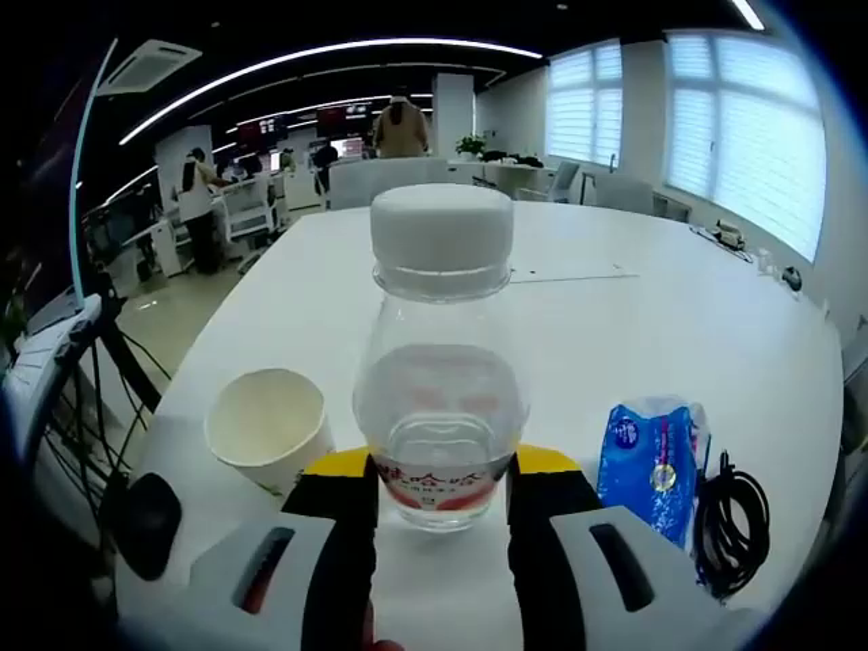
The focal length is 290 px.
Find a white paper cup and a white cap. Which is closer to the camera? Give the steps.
White paper cup: at (270, 427), depth: about 14.3 cm
White cap: at (442, 233), depth: about 5.2 cm
Depths: 5.2 < 14.3
Closer: white cap
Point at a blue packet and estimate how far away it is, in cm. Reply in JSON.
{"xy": [654, 460], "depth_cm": 12.9}
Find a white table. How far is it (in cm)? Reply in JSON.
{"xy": [651, 312], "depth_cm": 33.6}
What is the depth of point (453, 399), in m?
0.069
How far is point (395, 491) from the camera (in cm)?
9.4
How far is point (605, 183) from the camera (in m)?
1.311
